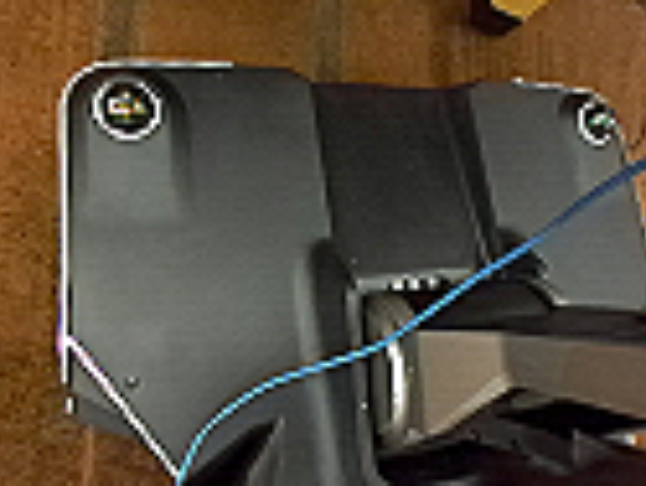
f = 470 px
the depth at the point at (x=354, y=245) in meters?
That's 0.471 m.
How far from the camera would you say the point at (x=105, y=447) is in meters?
Its depth is about 0.638 m.
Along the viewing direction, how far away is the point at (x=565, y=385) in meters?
That's 0.224 m.
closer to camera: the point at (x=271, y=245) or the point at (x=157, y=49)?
the point at (x=271, y=245)
